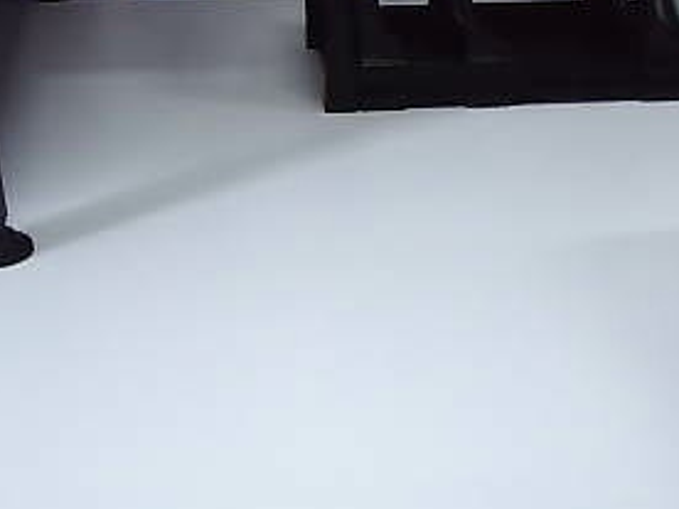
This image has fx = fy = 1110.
Seen from the camera, pixel (143, 104) lies at a depth of 57.6 cm.
From where the picture was taken, pixel (416, 266) is about 43.0 cm away.
The segment joining pixel (540, 478) and pixel (210, 497) has a length of 9.4 cm.
The distance from the camera to pixel (79, 451) is 32.5 cm.
As for pixel (540, 478) and pixel (166, 200), the farther away is pixel (166, 200).
The depth of pixel (262, 485) is 31.3 cm.
Pixel (166, 200) and pixel (262, 485) are 19.6 cm apart.
From the lens, pixel (210, 497) is about 30.8 cm away.
